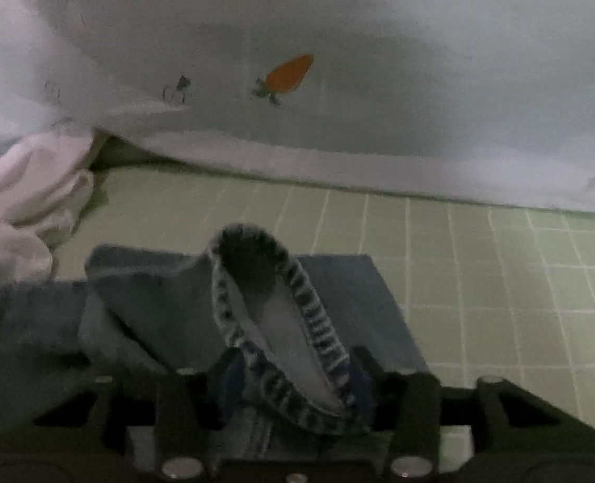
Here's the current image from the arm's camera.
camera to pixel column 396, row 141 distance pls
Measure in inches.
Approximately 14.2 in
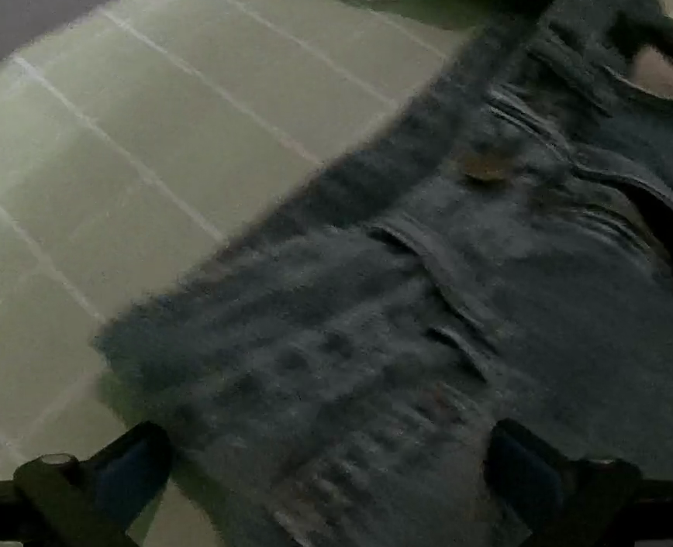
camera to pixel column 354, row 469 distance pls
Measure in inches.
Approximately 5.4 in
